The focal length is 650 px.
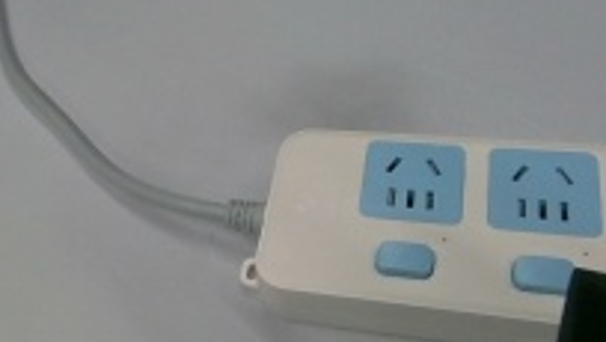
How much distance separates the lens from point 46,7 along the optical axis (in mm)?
365

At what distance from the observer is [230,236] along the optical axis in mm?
266

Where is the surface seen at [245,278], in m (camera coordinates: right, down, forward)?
(-0.023, 0.041, 0.249)

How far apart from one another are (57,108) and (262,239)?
0.146 meters

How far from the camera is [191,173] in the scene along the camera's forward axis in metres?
0.287

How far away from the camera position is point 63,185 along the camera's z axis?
28.8 centimetres

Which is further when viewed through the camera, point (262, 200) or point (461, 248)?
point (262, 200)

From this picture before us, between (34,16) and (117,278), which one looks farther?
(34,16)

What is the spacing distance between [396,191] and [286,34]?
0.127 meters

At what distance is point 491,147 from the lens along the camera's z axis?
0.816 ft

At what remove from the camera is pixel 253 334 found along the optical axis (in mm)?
240

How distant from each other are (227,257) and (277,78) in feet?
0.321

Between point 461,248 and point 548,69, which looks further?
point 548,69

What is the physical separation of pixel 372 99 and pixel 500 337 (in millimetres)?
123

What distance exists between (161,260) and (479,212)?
12.2cm

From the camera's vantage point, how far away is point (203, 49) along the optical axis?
33.2 centimetres

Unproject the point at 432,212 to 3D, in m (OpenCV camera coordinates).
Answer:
(0.043, 0.015, 0.234)

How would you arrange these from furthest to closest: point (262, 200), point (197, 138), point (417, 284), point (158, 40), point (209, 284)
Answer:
1. point (158, 40)
2. point (197, 138)
3. point (262, 200)
4. point (209, 284)
5. point (417, 284)

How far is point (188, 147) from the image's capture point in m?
0.296

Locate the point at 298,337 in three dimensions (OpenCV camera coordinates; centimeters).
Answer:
(-0.2, 6.1, 23.9)

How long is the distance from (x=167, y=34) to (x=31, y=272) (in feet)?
0.484

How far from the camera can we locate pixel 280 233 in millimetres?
233

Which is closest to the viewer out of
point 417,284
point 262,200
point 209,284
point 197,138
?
point 417,284
